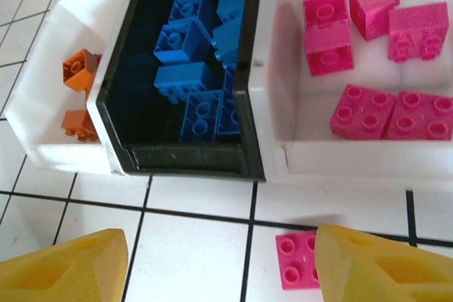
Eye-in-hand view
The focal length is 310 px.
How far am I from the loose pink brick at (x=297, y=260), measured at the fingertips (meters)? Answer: 0.111m
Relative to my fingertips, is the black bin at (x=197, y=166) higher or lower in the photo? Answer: higher
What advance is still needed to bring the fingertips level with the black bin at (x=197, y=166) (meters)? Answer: 0.119m
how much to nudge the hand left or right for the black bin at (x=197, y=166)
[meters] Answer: 0.013m left
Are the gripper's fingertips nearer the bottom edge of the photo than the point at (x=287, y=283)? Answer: no
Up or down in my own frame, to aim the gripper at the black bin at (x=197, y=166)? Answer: down
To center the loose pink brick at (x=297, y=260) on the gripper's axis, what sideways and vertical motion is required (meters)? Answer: 0.048m right; 0.079m down
